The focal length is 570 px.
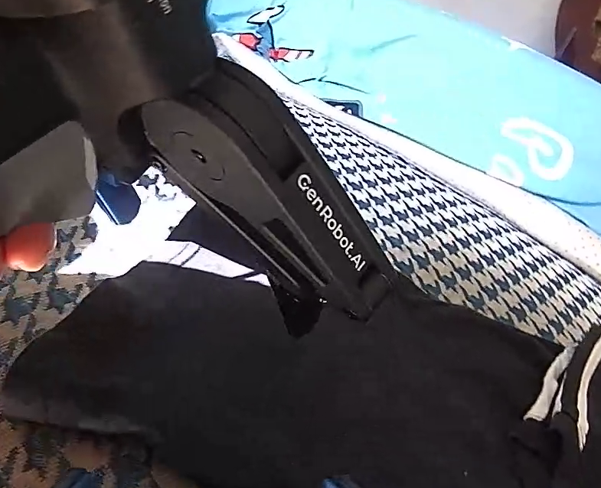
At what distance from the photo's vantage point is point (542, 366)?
0.976ft

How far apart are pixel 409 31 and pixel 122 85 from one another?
58.2cm

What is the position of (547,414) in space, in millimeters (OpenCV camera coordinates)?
(123, 77, 252)

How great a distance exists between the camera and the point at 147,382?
190mm

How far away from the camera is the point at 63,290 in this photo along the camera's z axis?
0.788 feet

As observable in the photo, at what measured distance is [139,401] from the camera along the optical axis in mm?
182

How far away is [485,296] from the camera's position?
0.38 m

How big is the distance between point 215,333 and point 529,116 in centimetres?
46.1

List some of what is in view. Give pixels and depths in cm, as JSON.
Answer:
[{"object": "garment", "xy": [279, 401], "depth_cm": 20.9}, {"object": "chair", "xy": [577, 29], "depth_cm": 139.3}]

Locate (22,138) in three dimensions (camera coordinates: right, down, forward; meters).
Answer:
(-0.067, -0.028, 0.128)

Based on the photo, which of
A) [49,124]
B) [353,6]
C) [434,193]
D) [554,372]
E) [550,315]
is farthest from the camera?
[353,6]

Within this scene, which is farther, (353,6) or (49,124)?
(353,6)

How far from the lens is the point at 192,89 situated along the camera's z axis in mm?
131

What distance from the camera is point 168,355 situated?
8.02 inches

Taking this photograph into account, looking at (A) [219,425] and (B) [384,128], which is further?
(B) [384,128]

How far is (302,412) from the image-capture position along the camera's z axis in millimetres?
209

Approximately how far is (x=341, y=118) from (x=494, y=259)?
0.27m

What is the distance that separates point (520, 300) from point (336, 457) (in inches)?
9.67
